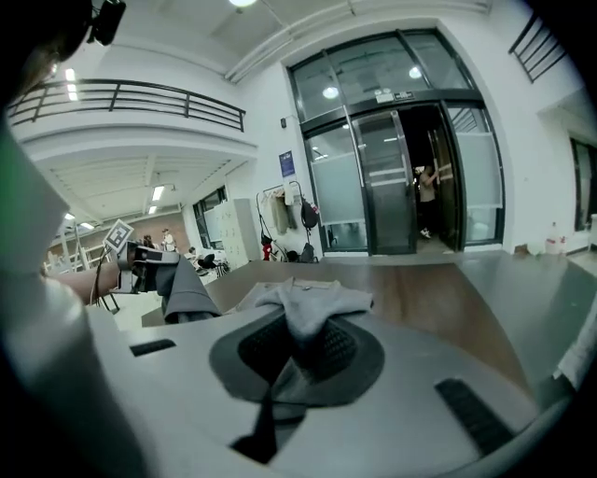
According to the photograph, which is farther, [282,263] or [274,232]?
[274,232]

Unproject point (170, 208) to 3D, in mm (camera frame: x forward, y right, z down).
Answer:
(4779, -5672, -1085)

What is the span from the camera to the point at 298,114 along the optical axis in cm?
235.1

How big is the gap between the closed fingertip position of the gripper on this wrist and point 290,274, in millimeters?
599

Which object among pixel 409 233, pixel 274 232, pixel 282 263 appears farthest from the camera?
pixel 274 232

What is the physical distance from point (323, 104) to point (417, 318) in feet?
10.784

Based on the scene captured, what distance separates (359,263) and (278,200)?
1705mm

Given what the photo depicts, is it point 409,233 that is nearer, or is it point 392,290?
point 392,290

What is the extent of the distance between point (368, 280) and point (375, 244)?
212.1 centimetres

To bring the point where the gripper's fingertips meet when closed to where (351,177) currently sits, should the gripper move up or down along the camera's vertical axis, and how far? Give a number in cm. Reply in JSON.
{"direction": "up", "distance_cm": 102.6}

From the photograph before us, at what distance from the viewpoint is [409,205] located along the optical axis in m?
1.901

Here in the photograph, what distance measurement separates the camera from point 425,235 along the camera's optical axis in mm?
2035

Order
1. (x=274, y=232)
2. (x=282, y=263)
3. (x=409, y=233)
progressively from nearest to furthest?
(x=282, y=263), (x=409, y=233), (x=274, y=232)

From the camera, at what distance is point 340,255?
8.731ft

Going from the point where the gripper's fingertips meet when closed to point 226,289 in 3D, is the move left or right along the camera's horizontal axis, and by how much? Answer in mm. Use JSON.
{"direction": "left", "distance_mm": 359}

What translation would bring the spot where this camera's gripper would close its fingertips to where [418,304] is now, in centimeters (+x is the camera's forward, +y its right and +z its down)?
(20.0, 34.2, 15.0)

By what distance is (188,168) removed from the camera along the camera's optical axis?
268.5 cm

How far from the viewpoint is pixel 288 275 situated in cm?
67.5

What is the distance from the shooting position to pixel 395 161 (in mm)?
1838

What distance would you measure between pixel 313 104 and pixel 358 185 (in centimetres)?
189.1

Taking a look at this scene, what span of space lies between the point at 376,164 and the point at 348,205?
0.846m

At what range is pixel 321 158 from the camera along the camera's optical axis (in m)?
2.456

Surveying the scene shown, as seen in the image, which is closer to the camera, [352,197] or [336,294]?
[336,294]

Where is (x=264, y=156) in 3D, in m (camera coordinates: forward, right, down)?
(2.651, -0.749, -1.597)

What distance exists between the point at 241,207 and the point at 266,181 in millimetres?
820

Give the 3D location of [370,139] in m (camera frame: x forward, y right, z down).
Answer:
(1.919, 1.150, -1.544)

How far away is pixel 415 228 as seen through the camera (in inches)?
76.12
